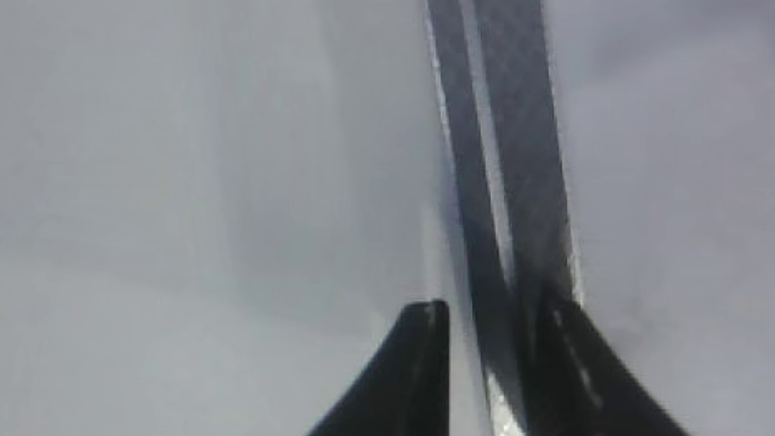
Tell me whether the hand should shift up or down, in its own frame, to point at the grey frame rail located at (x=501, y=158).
up
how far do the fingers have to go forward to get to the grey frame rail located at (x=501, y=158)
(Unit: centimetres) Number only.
1.1
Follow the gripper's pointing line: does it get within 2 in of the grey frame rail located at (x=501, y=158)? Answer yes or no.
yes
